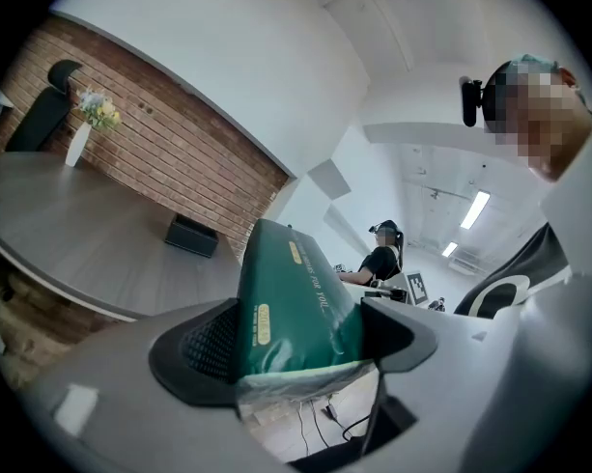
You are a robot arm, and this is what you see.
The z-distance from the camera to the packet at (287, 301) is 86 millimetres.
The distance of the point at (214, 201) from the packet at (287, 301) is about 1006 millimetres.
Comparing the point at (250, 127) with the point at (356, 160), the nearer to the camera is the point at (250, 127).
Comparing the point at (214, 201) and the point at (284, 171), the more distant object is the point at (284, 171).
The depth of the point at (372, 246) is 2335 millimetres.
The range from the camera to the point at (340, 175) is 1013 millimetres.
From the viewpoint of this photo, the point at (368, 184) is 1628 millimetres away.
